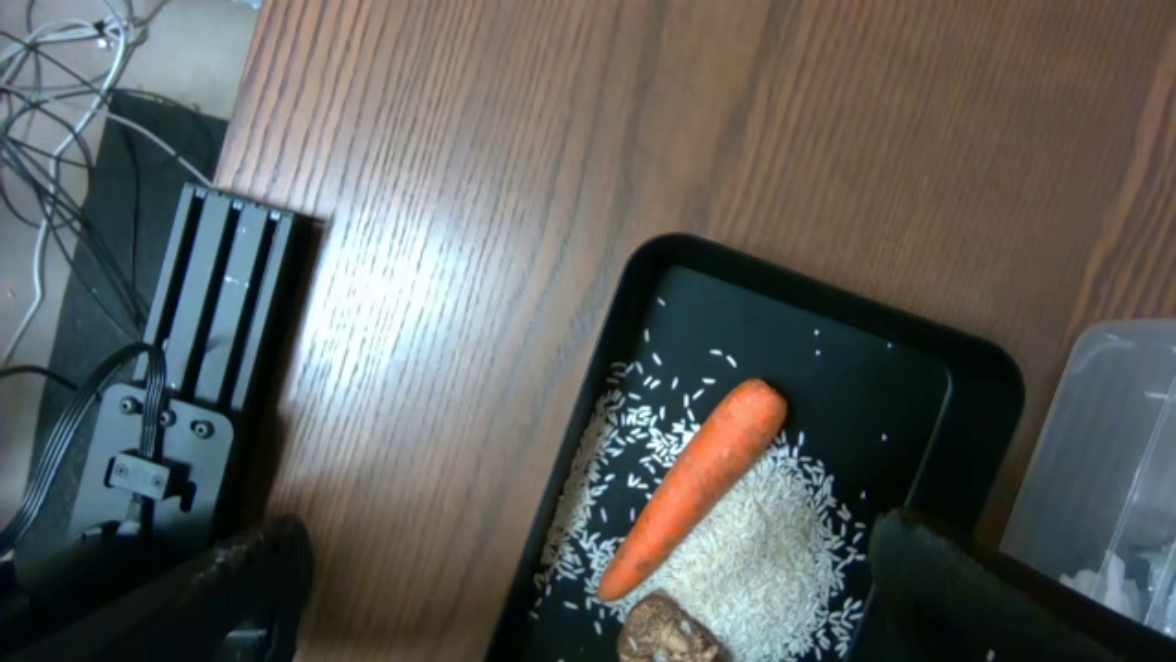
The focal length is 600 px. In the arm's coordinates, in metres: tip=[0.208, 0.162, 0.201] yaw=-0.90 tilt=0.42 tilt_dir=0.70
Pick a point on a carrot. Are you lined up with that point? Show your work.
Carrot: at (728, 444)
Spot straight below the gripper: (595, 386)
Gap right in the picture: about 0.063 m
Gap up in the picture: about -0.024 m
Picture right, in the arm's axes = (cos(yaw), sin(yaw)) = (cos(-0.90), sin(-0.90)) = (0.622, -0.783)
Picture up, in the arm's axes = (-sin(yaw), cos(yaw)) = (0.783, 0.622)
Move = gap right * picture right + gap up * picture up = 0.063 * (0.622, -0.783) + (-0.024) * (0.783, 0.622) = (0.020, -0.064) m
Goal = tip + move = (0.208, 0.162) + (0.020, -0.064) = (0.228, 0.098) m
Distance to move = sqrt(0.020^2 + (-0.064)^2) = 0.067 m
Lined up (within 0.02 m)? 0.067 >= 0.02, so no
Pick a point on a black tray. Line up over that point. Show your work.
Black tray: at (904, 388)
Spot straight below the gripper: (595, 386)
Gap right in the picture: about 0.155 m
Gap up in the picture: about -0.001 m
Picture right, in the arm's axes = (cos(yaw), sin(yaw)) = (cos(-0.90), sin(-0.90)) = (0.622, -0.783)
Picture up, in the arm's axes = (-sin(yaw), cos(yaw)) = (0.783, 0.622)
Move = gap right * picture right + gap up * picture up = 0.155 * (0.622, -0.783) + (-0.001) * (0.783, 0.622) = (0.096, -0.122) m
Goal = tip + move = (0.208, 0.162) + (0.096, -0.122) = (0.304, 0.040) m
Distance to move = sqrt(0.096^2 + (-0.122)^2) = 0.155 m
Lined up already (within 0.02 m)? 0.155 >= 0.02, so no
